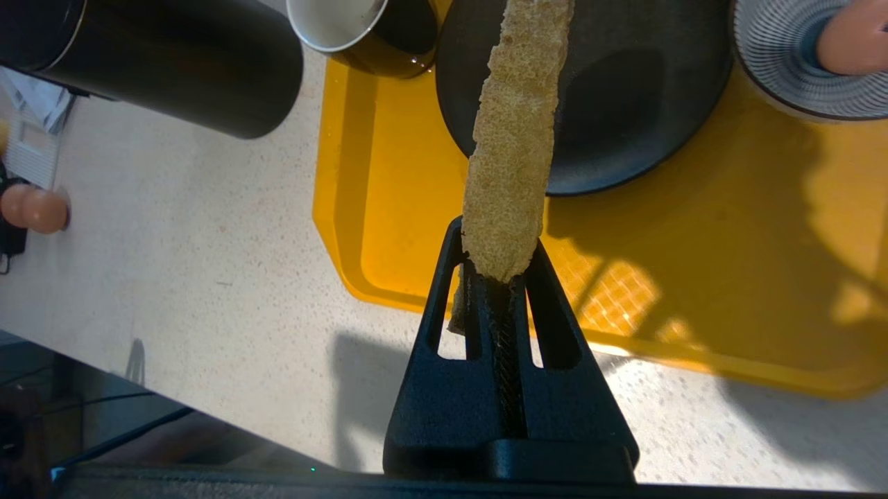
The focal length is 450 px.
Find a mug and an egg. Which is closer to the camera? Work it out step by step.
Mug: pixel (374, 33), depth ≈ 28.8 cm
Egg: pixel (44, 206), depth ≈ 57.7 cm
Comparison: 28.8 < 57.7
Answer: mug
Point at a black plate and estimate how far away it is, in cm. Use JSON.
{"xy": [646, 71], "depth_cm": 29.9}
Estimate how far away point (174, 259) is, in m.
0.506
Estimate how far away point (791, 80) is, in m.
0.243
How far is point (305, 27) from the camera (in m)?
0.313
